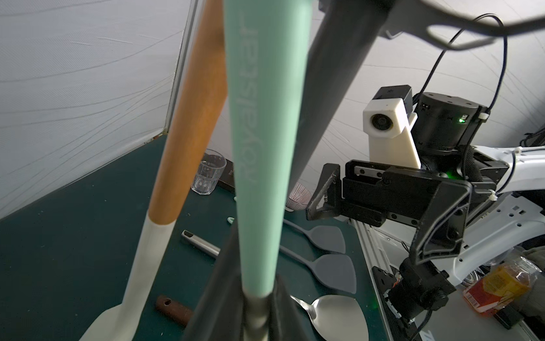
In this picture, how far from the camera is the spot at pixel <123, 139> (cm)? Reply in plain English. From the lens, the spot at pixel <123, 139> is about 54.4 centimetres away.
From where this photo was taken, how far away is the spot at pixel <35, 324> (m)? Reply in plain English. The estimated depth of the spot at pixel <35, 324> from the camera is 0.249 metres.
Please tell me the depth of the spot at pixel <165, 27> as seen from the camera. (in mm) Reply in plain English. In camera coordinates, the spot at pixel <165, 27> has a depth of 508 millimetres.
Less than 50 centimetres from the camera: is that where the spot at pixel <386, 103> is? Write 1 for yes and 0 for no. 1
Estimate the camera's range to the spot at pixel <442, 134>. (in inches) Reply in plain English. The range from the camera to the spot at pixel <442, 134> is 10.7 inches.
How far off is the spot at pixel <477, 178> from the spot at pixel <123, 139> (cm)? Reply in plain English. Measured point to point, the spot at pixel <123, 139> and the spot at pixel <477, 178> are 69.3 centimetres apart.
